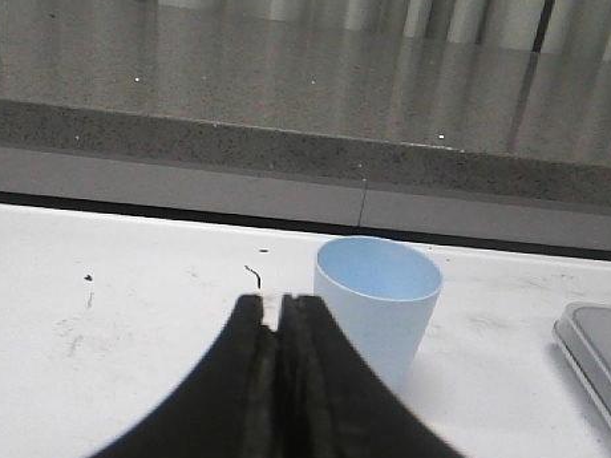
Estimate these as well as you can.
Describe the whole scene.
A plain light blue cup stands on a white surface that has a few dark marks on it. Behind it runs a speckled grey-brown stone-like ledge, and part of a grey object shows at the right edge. Dark, blurry gripper fingers reach up from the bottom of the view.
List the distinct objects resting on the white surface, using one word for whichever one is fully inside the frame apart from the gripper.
Cup
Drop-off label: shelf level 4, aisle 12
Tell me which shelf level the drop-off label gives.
Shelf level 4
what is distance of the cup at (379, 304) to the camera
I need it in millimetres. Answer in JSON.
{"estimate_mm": 355}
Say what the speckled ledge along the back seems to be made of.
Granite or similar stone
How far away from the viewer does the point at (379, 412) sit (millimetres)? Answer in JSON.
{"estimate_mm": 83}
